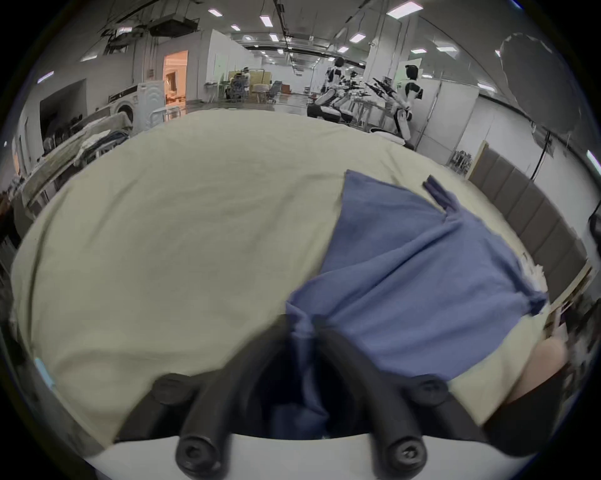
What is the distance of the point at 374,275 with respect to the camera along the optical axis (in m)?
0.154

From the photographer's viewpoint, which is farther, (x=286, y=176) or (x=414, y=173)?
(x=414, y=173)

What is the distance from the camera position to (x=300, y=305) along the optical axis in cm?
12.8

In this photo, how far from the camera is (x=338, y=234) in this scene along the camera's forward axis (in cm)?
17.6

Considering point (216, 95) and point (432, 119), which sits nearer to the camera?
point (432, 119)

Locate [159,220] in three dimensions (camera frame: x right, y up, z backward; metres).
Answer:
(-0.149, 0.021, -0.148)

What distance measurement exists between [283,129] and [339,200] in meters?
0.386

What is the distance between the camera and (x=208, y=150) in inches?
11.23

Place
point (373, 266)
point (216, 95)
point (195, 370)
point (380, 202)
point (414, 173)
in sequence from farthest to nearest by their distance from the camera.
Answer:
point (216, 95)
point (414, 173)
point (380, 202)
point (373, 266)
point (195, 370)

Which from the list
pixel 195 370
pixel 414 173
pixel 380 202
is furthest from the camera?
pixel 414 173

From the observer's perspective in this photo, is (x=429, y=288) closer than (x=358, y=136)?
Yes

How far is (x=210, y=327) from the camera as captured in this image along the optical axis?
98 millimetres

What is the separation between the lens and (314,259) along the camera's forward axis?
15.3cm

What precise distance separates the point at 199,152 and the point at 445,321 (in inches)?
17.67

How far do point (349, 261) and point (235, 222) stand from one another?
0.385 ft

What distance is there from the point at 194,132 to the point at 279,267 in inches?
19.71

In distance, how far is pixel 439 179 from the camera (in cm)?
51.8

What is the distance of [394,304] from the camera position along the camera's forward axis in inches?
5.63

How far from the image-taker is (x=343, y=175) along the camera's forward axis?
0.290 metres

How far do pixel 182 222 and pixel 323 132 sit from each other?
1.775 feet

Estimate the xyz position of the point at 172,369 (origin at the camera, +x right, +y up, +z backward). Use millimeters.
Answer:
(-83, -84, -74)

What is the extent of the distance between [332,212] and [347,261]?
6.6 cm

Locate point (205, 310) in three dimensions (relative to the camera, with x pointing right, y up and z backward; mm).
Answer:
(-66, -48, -105)
